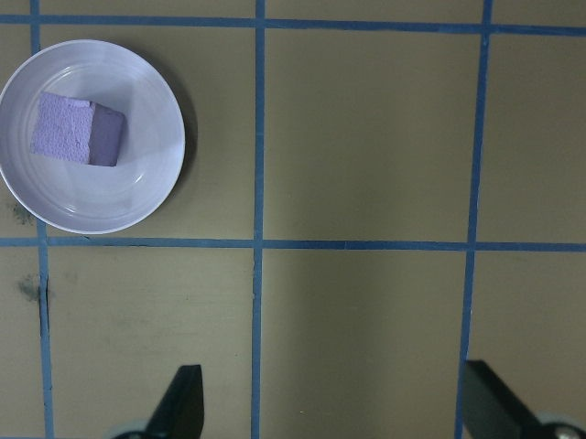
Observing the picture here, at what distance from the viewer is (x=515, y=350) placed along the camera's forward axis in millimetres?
492

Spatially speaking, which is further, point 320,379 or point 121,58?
point 320,379

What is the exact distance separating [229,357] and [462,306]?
274mm

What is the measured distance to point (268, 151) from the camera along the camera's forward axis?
0.466m

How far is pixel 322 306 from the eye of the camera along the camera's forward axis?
48.3cm

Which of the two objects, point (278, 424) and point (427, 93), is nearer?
point (427, 93)

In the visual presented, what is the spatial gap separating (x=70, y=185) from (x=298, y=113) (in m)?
0.262

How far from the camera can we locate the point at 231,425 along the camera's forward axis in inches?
19.44

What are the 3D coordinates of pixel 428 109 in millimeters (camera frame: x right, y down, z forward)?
(143, -118, 464)

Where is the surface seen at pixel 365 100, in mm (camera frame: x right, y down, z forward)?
(74, -128, 462)

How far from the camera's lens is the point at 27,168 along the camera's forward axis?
453mm

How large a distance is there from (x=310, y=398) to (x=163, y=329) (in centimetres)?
18.8

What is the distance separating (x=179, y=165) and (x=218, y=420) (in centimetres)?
29.7

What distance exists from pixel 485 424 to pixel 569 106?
0.458 meters

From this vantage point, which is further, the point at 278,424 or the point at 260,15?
the point at 278,424

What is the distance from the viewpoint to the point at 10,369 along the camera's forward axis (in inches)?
19.04

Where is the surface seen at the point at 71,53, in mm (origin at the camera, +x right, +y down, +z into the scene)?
(-234, -170, 437)

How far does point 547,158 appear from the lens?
0.471m

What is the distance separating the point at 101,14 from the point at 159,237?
0.247 m

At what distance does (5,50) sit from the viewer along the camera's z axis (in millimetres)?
451

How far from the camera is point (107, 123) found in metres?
0.422
